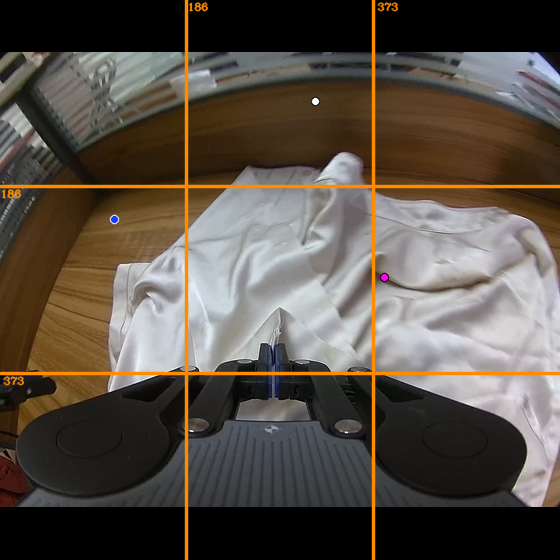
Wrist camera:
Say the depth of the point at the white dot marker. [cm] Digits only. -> 24.0
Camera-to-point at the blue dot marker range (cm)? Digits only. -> 40.5
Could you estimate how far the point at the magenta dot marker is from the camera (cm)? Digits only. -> 22.9
